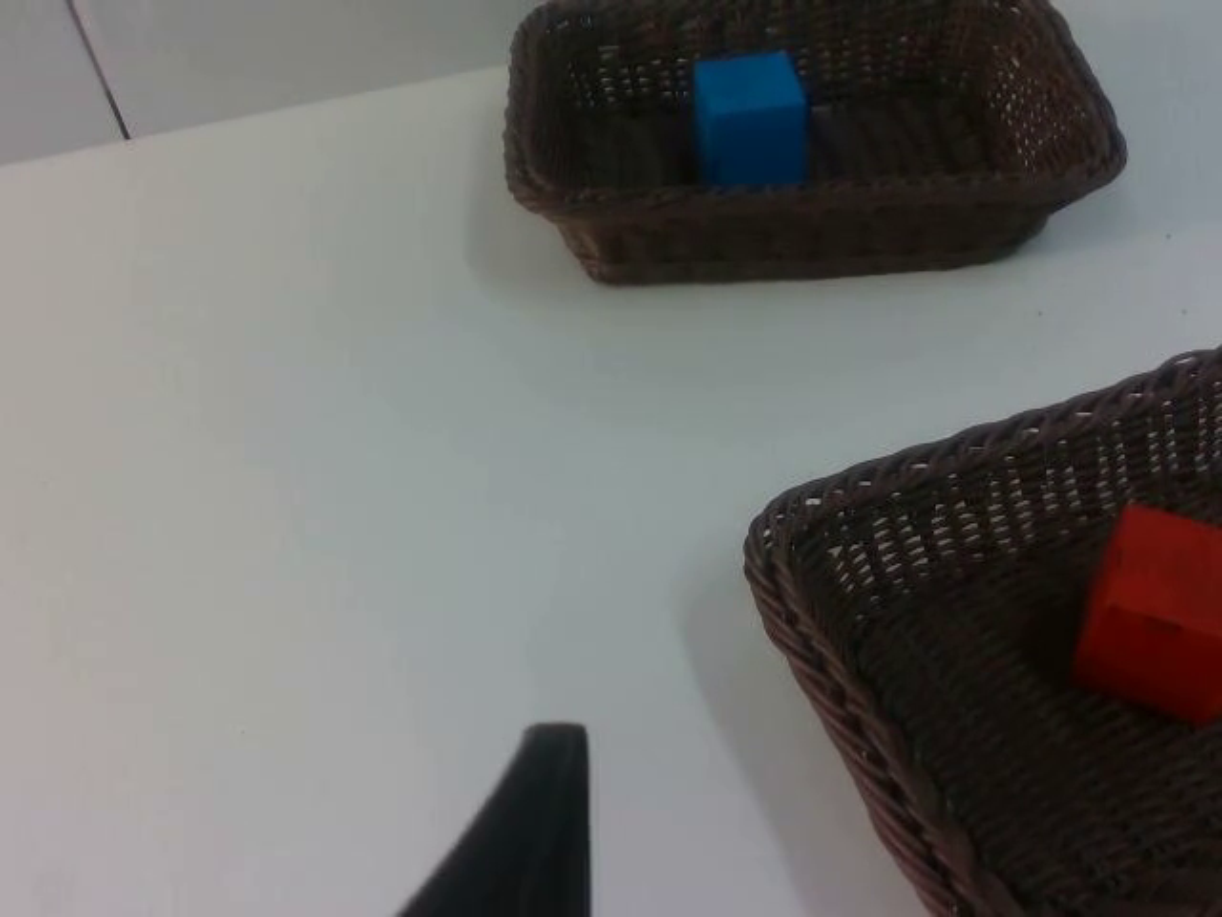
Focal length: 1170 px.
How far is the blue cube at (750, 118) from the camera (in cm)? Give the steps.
True size ≈ 5.6 cm
Endpoints: (695, 118), (806, 118)
Apparent size = 806 - 695 = 111 px
Distance from the camera = focal length * true size / apparent size = 1170 * 5.6 / 111 = 59.0 cm
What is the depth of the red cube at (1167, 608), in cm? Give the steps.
True size ≈ 6.7 cm
Endpoints: (1143, 704), (1189, 521)
Apparent size = sqrt((1189 - 1143)^2 + (704 - 521)^2) = 189 px
Distance from the camera = focal length * true size / apparent size = 1170 * 6.7 / 189 = 41.5 cm
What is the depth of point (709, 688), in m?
0.451
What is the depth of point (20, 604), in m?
0.493
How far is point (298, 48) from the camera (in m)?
0.709
